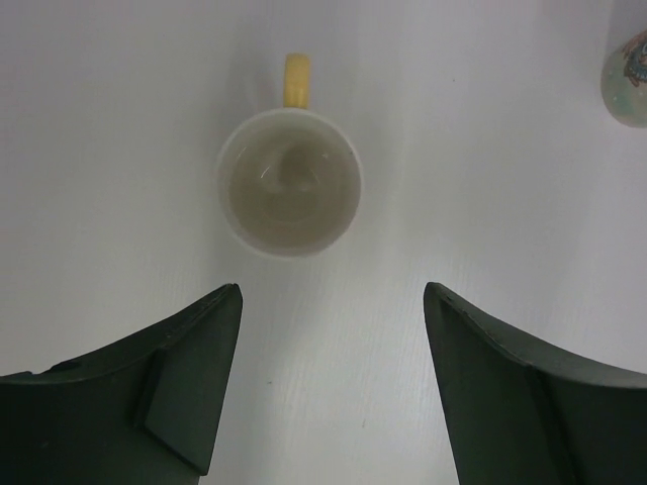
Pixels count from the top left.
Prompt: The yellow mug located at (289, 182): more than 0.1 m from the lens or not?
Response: yes

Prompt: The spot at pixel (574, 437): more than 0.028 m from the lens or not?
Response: yes

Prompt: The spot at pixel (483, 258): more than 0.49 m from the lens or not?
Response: no

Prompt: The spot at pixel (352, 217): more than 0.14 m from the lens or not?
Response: yes

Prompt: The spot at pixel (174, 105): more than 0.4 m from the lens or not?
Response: no

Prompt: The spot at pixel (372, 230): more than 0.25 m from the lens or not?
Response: yes

